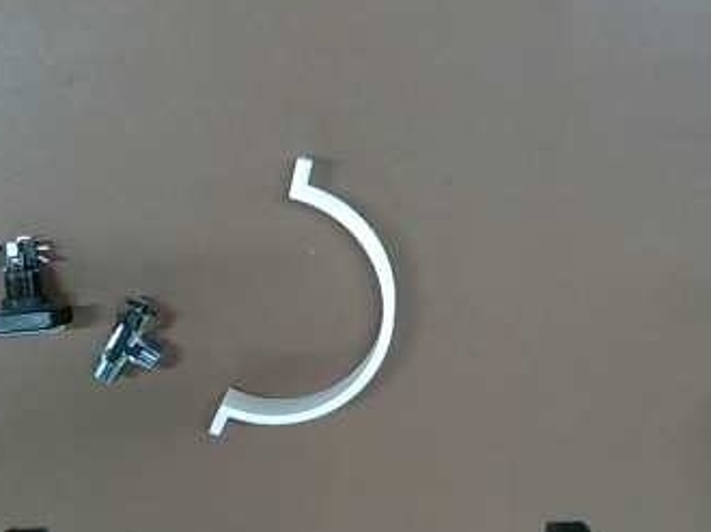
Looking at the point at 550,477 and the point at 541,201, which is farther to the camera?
the point at 550,477

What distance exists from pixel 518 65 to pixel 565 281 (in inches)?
5.58

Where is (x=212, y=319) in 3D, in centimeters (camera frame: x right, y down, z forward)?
(-9.6, 3.6, 56.3)

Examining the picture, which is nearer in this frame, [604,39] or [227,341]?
[604,39]

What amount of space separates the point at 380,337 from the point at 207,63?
0.679ft

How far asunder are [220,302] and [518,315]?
19.7 cm

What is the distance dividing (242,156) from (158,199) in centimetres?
6.3

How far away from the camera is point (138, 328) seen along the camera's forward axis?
55.5 cm

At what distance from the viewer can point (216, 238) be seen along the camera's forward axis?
550mm

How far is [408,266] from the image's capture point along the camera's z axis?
1.795 feet

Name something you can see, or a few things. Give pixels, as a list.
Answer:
- white half-ring [386,306]

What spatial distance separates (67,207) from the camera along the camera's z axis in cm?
55.1

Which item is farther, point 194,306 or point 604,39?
point 194,306

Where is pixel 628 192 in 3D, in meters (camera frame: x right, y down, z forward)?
(0.173, -0.047, 0.528)

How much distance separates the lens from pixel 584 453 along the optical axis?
1.869 ft

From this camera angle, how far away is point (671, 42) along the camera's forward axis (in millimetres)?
505

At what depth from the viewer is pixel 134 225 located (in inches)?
21.71

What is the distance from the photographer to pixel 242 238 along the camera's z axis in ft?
1.801
